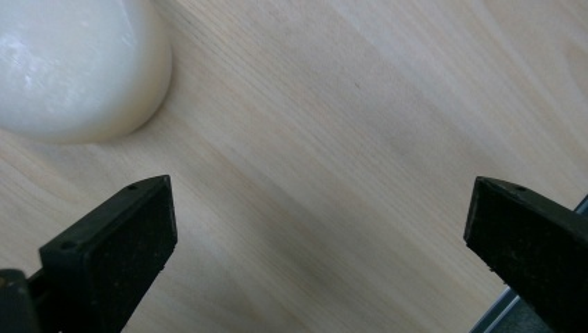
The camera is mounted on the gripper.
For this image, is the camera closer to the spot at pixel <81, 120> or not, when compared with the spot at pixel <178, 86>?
yes
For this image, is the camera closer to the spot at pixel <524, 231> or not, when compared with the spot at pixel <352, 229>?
yes
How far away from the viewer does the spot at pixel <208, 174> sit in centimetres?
13.3 centimeters
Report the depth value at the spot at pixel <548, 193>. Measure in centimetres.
14.6 centimeters
